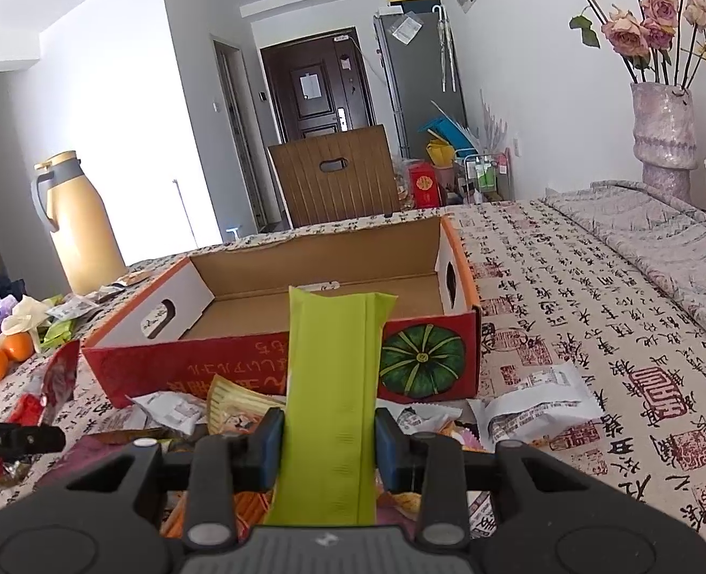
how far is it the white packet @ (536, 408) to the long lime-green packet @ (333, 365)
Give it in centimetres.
I'd say 13.6 cm.
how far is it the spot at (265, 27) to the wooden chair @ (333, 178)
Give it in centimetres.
I'd say 400.5 cm.
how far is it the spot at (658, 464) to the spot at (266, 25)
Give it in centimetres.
I'd say 513.9 cm.
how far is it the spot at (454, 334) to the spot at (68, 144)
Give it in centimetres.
I'd say 360.7 cm.
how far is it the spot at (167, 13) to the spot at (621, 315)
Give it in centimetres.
I'd say 322.7 cm.
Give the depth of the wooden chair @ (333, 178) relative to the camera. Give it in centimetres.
Around 127.0 cm.
